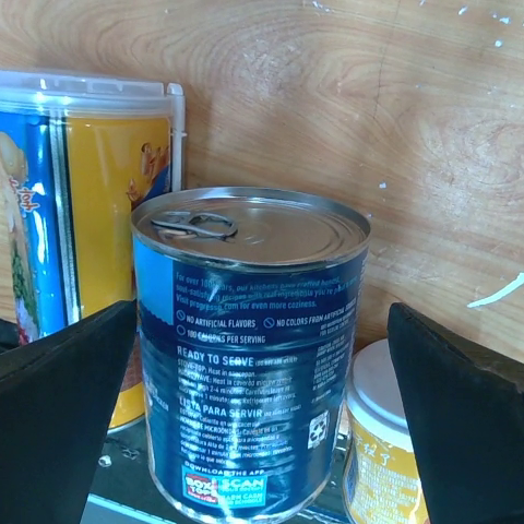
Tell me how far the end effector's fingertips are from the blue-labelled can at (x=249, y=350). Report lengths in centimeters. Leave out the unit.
2.3
